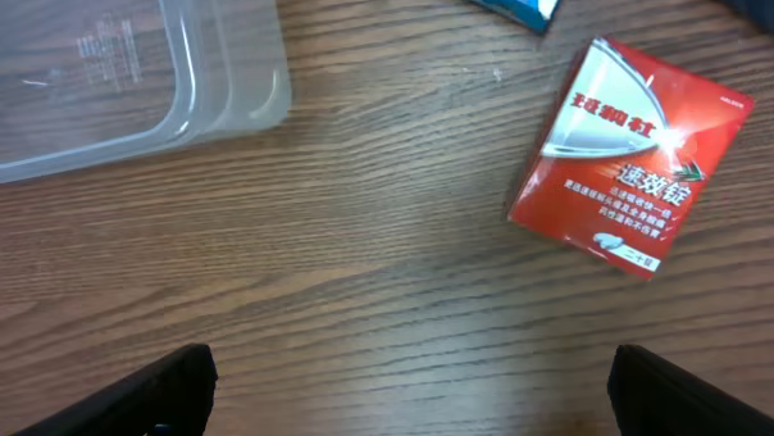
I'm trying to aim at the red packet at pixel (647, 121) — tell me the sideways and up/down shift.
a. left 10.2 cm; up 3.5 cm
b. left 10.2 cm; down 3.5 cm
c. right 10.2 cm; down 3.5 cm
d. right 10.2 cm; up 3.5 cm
d
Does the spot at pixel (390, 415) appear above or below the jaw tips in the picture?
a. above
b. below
b
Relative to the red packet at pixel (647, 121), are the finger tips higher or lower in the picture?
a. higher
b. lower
b
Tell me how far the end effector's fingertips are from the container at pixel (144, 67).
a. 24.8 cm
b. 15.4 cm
a
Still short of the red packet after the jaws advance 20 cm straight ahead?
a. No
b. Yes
a
